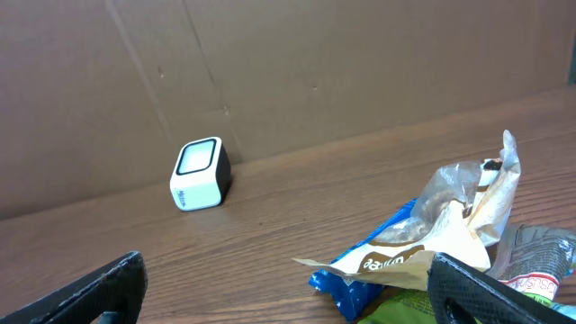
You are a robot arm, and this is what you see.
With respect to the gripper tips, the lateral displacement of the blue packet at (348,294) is 2.1in to the right.
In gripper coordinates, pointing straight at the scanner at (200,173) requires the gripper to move down.
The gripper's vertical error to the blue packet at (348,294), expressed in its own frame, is 5.4in down.
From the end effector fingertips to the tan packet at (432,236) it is 5.8in.
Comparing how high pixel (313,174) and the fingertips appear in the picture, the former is higher.
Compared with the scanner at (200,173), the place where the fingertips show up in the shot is lower.
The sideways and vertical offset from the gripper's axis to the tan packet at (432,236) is 4.0in to the right and 2.3in down.
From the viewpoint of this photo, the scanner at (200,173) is 20.2in away.
